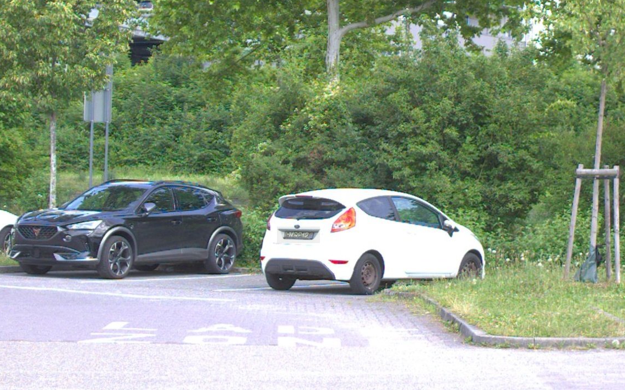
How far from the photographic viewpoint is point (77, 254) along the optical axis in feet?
93.0

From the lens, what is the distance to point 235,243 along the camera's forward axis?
30863 mm

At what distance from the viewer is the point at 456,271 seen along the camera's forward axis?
1064 inches

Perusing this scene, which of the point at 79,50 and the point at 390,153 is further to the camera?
the point at 390,153

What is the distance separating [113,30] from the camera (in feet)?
105

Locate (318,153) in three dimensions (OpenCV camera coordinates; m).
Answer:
(0.11, -0.81, 36.93)

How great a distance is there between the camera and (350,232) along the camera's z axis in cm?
2551

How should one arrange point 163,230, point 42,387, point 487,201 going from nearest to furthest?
point 42,387 < point 163,230 < point 487,201

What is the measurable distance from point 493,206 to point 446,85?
247cm

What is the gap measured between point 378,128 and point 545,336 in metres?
20.5

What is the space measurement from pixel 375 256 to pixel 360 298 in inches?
42.2

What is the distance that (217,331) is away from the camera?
1821 centimetres

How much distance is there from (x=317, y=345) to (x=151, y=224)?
1260cm

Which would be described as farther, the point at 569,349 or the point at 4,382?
the point at 569,349

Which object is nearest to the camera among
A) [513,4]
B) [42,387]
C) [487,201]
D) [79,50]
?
[42,387]

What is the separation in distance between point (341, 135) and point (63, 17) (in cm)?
767

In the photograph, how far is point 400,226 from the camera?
2607 cm

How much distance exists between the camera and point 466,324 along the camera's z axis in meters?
19.1

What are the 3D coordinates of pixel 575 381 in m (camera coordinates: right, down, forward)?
(1.91, 1.34, 13.68)

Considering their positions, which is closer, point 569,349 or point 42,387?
point 42,387

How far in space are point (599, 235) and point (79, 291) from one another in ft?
26.5

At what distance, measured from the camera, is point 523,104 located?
3466cm

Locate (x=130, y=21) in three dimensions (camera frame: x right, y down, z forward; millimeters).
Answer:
(-3069, -2925, 31910)
